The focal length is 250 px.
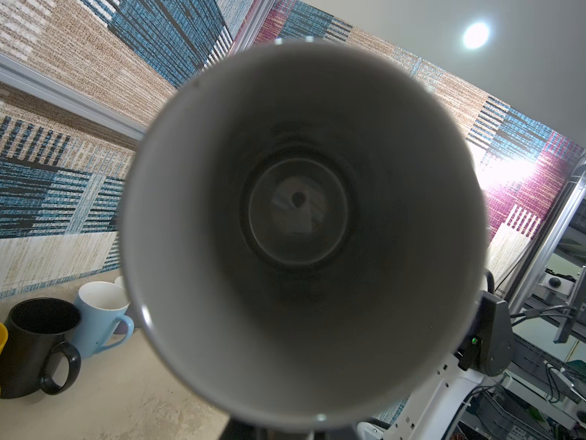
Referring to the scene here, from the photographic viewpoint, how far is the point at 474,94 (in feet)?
2.204

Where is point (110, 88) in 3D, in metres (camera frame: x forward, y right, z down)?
(0.479, -0.357, -0.240)

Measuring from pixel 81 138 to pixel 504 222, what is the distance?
1041 millimetres

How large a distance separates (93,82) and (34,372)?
44.8cm

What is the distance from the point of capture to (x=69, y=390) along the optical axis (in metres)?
0.398

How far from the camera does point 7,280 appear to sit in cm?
49.2

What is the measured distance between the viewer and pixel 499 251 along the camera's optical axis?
2.255 ft

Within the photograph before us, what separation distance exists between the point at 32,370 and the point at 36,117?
364 mm

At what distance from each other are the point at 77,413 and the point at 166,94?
603mm

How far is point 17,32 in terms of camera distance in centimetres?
33.2

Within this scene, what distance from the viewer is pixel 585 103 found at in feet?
1.933

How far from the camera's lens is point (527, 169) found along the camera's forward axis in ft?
2.195

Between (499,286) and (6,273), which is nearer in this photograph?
(6,273)

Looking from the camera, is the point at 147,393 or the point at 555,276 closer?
the point at 147,393

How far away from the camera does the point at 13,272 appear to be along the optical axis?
49.3 centimetres

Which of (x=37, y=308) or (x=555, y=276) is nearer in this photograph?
(x=37, y=308)

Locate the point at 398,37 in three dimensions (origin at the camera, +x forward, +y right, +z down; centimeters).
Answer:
(68.5, 30.3, -48.9)
